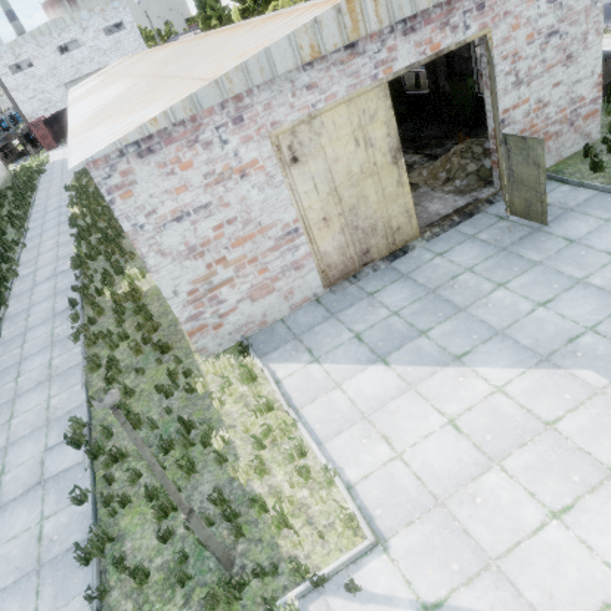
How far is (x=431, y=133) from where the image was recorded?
17.9 m

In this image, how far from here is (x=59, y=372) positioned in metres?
12.9

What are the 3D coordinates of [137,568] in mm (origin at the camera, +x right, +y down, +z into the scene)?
(-2471, 3879, 6913)

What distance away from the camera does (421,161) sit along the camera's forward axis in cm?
1613

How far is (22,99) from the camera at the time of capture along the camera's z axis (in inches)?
2406

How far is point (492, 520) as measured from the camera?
20.4 ft

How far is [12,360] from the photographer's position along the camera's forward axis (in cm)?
1438

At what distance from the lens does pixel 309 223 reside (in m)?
10.8

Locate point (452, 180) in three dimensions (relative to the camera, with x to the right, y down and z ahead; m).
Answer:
(4.35, -3.70, 14.10)

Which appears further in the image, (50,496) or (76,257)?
(76,257)

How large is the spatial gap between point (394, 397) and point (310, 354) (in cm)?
230

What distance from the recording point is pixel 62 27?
196 feet

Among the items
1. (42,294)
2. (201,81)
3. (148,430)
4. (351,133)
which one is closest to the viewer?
(201,81)

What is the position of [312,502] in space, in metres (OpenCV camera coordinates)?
(0.10, 3.02, 7.24)

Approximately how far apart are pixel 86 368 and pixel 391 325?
25.8 ft

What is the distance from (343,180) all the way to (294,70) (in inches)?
99.6

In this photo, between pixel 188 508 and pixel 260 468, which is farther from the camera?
pixel 260 468

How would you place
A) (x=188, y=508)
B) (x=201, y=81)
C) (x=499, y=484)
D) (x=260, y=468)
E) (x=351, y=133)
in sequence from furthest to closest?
(x=351, y=133) → (x=201, y=81) → (x=260, y=468) → (x=499, y=484) → (x=188, y=508)

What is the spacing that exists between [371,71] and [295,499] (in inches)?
334

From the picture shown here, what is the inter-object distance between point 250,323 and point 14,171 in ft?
161

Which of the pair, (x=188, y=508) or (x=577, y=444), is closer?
(x=188, y=508)

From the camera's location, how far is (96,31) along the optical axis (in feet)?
202

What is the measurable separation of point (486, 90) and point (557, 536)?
393 inches
